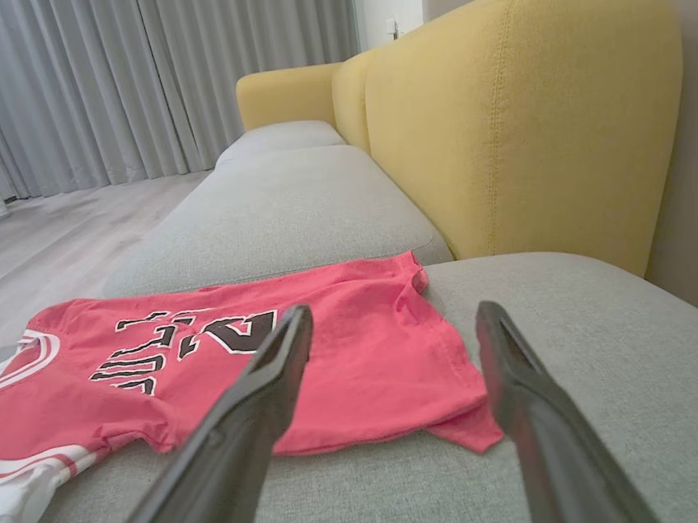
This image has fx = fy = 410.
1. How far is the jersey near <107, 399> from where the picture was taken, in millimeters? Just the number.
269
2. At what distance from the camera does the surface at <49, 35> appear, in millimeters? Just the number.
3116
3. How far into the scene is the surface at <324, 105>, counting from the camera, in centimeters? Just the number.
266.3
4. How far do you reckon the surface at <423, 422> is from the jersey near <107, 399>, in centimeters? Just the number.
20.2
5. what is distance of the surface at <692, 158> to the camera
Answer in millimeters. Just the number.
546
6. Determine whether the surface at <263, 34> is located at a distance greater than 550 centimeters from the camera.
No.
